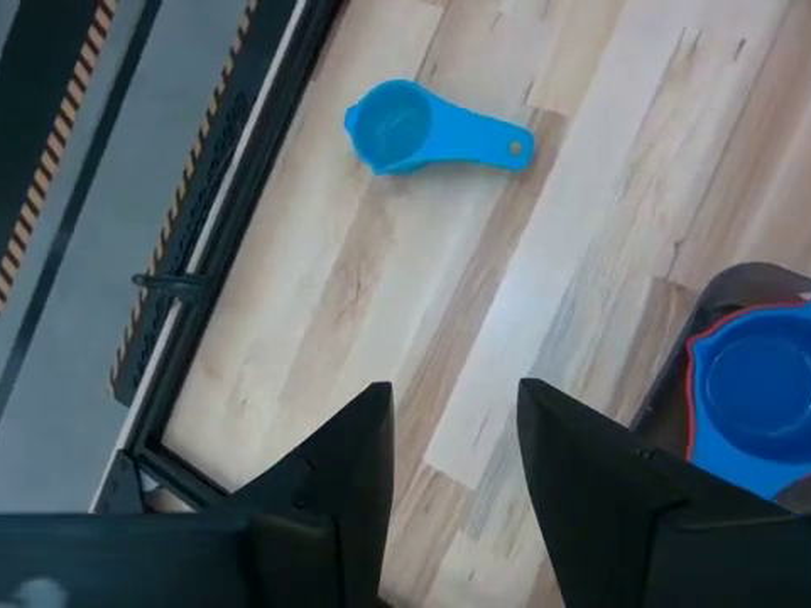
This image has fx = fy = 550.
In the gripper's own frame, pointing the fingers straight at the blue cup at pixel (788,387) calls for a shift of 21.0 centimeters to the right and 9.3 centimeters down.
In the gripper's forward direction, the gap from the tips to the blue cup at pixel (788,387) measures 18.2 centimeters.
